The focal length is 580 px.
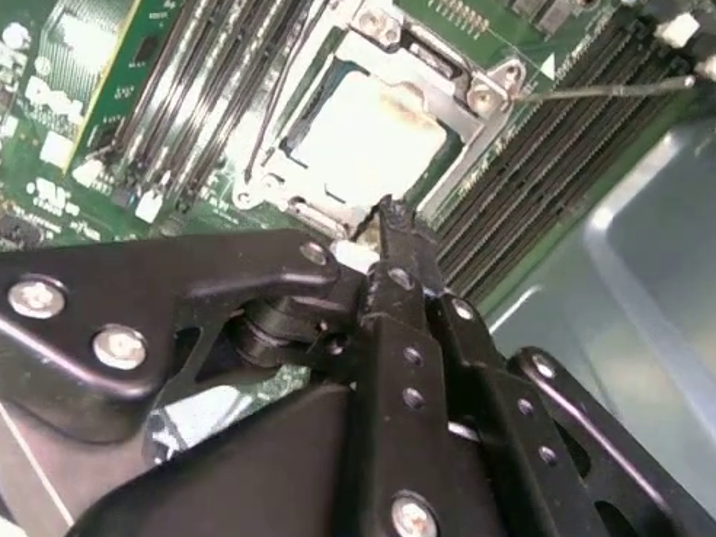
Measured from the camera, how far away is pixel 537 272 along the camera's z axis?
0.245 meters

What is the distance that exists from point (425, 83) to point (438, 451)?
15.1 centimetres

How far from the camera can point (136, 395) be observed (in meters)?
0.066

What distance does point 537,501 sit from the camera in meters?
0.074

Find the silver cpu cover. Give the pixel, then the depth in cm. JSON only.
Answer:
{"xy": [432, 60], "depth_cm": 19.6}

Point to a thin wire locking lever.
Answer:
(617,90)

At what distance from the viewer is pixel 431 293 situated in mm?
130

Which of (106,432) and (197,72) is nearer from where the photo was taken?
(106,432)

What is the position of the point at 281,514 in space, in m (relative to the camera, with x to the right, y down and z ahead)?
(-0.008, 0.027, 0.063)

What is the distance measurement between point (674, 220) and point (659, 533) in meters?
0.138

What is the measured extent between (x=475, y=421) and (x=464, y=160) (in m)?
0.142

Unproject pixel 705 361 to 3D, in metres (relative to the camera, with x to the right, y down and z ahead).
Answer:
(0.098, 0.026, 0.162)

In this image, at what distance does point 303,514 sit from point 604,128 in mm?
194

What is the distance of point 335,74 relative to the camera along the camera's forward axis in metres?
0.198

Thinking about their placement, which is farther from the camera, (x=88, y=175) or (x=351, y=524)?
(x=88, y=175)

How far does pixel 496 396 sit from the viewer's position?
0.093 m

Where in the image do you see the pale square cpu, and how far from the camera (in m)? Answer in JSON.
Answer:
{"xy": [363, 128], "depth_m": 0.205}

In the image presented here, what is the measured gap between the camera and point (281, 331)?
4.22 inches

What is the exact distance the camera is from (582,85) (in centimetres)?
20.4

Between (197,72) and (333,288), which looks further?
(197,72)
